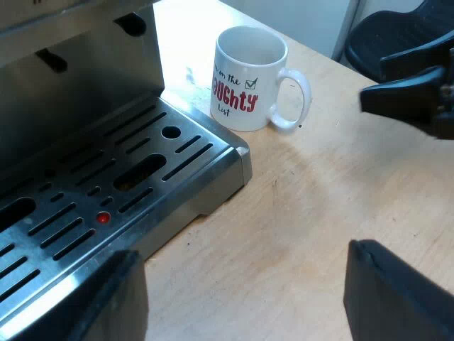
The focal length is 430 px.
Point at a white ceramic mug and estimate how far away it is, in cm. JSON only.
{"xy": [250, 72], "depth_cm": 45.4}
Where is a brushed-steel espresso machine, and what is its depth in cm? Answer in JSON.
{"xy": [108, 170], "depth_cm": 38.0}
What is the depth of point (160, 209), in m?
0.36
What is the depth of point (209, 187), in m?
0.39
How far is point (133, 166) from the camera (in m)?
0.39
